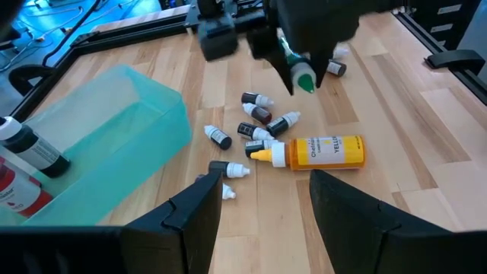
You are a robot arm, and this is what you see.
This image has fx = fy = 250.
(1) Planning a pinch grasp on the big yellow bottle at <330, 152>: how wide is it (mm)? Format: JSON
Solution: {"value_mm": 33}
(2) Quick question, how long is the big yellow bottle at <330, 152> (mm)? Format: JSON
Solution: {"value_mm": 120}
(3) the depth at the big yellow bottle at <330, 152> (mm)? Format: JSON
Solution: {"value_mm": 250}
